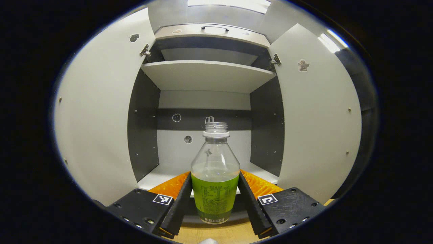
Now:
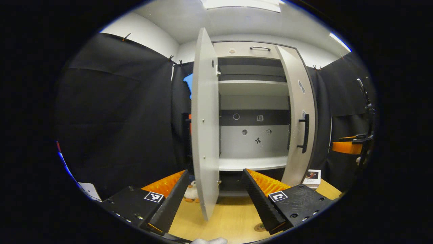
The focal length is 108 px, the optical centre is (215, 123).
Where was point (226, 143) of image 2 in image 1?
[162, 154]
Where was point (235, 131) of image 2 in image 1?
[176, 137]
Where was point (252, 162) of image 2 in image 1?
hidden
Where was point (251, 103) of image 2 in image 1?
[198, 100]
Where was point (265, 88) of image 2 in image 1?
[216, 77]
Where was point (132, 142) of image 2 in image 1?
out of view
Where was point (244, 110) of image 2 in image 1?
[188, 109]
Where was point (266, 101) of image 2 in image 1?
[220, 98]
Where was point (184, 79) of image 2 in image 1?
hidden
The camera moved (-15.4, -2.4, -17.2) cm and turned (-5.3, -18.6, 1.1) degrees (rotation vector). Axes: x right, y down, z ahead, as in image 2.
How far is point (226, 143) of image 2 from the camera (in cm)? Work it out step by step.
Same point in image 1: (162, 154)
Lens distortion: too large to triangulate
Depth ≈ 69.8 cm
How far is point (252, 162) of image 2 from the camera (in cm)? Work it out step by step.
Same point in image 1: hidden, so can't triangulate
Depth ≈ 49.7 cm
